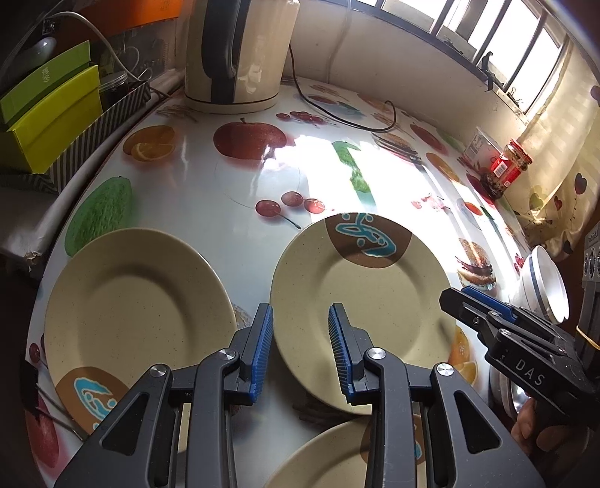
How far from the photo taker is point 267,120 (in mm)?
262

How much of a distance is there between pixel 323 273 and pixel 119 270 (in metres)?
0.144

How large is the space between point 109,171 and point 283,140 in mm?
200

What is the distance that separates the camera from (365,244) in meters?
0.175

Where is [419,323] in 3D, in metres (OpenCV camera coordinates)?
(0.093, 0.055, 0.155)

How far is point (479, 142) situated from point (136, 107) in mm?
664

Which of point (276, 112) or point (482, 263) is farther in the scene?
point (276, 112)

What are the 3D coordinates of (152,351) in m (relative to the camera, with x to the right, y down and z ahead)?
(-0.088, 0.060, 0.109)

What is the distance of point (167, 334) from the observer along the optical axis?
0.384ft

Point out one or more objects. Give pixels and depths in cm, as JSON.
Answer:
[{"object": "table", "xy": [232, 210], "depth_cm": 18.0}]

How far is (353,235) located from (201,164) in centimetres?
15.5

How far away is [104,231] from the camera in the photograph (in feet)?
0.464

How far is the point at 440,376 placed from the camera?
6.0cm

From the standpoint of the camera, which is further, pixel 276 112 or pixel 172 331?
pixel 276 112

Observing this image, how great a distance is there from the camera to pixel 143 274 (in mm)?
128

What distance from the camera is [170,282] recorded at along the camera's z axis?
0.424 feet

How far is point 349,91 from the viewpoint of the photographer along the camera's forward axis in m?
0.409

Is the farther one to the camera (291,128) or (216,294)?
(291,128)
